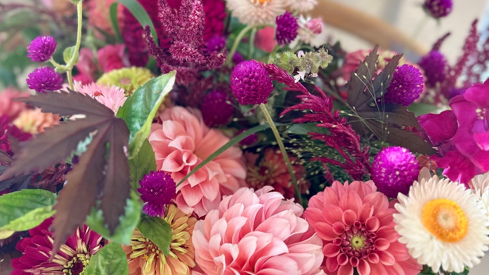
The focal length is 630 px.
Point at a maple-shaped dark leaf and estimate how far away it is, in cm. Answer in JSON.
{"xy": [90, 166], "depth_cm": 36.3}
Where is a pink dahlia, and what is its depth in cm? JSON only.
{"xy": [250, 266], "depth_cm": 42.7}
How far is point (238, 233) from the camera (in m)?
0.424
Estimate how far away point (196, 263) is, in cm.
44.8
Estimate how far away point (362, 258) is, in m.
0.431
